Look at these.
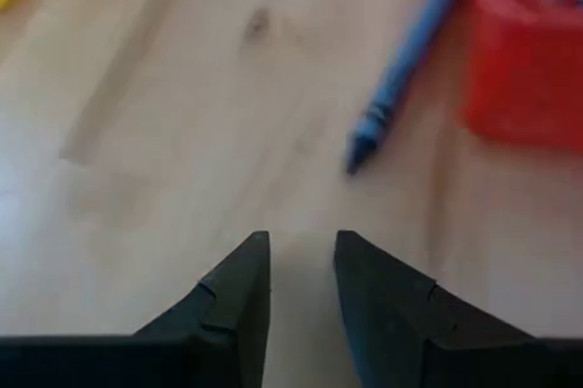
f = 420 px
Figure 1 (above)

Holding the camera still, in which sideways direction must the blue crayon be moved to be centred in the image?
left
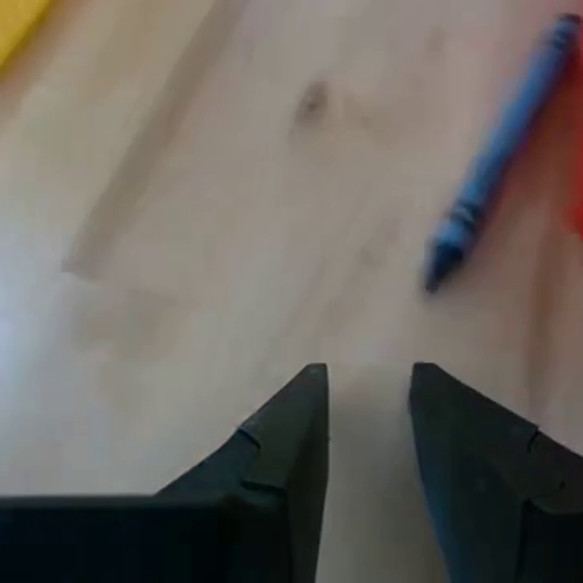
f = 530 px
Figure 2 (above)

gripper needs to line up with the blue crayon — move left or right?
right
